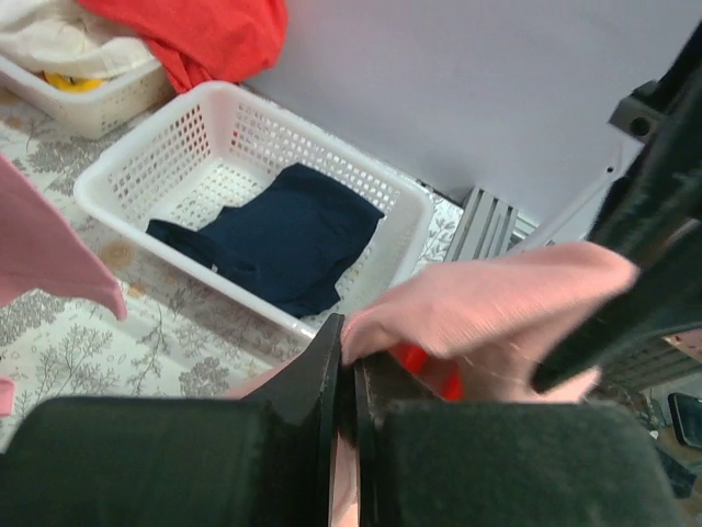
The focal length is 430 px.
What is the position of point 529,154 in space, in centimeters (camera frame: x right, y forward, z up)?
(28.3, 68.1, 18.6)

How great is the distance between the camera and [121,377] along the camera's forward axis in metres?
0.444

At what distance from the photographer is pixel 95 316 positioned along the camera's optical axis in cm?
46.8

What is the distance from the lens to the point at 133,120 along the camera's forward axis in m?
0.609

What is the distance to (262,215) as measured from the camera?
0.568m

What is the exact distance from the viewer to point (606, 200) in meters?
0.092

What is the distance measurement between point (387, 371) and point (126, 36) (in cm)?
62.3

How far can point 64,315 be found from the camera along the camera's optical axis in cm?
45.8

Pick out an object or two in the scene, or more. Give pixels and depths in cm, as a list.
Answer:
- white basket (378, 187): 57.6 cm
- cloth (483, 302): 8.9 cm

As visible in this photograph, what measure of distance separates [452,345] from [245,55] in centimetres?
65.4

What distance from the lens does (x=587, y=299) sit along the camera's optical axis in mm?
84

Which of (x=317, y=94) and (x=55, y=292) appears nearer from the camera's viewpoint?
(x=55, y=292)

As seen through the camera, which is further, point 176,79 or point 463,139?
point 463,139

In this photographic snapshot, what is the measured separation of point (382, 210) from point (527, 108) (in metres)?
0.275

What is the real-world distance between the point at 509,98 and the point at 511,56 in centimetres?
6.0

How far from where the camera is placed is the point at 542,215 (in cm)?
74.6

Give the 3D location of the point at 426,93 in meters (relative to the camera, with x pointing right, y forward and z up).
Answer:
(0.117, 0.682, 0.283)

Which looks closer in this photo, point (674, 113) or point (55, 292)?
point (674, 113)
